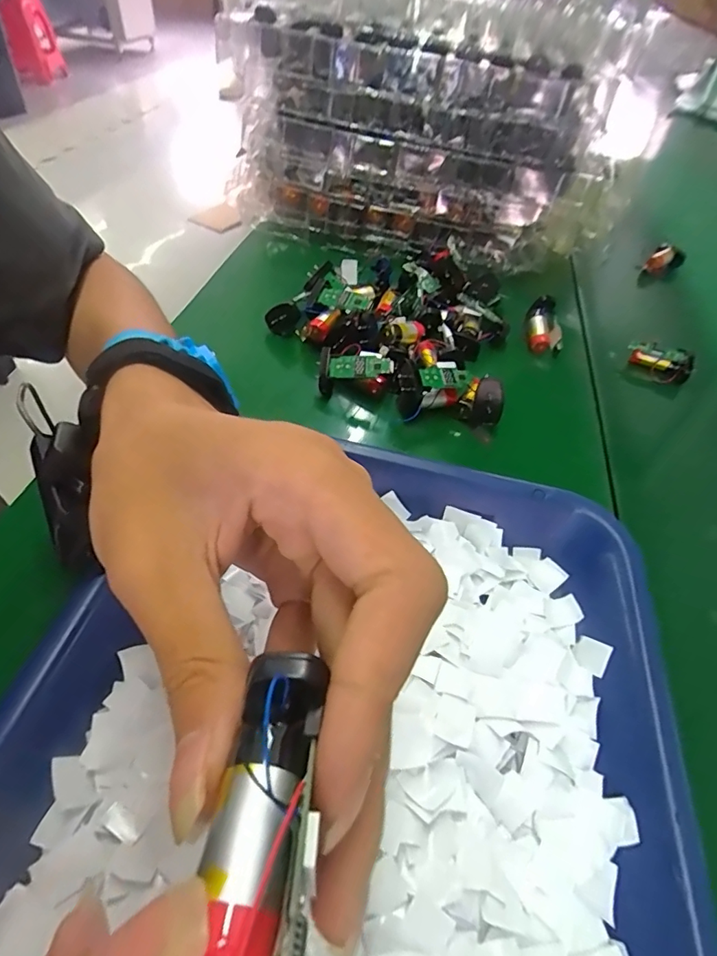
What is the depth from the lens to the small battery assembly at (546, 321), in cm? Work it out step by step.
Edge pixels: (541, 296), (543, 353)
Real size across the view ≈ 5.0 cm
Size in pixels = sqrt((543 - 541)^2 + (353 - 296)^2) = 57 px
Focal length ≈ 500 px
Depth = focal length * real size / size in pixels = 500 * 5.0 / 57 = 43.9 cm
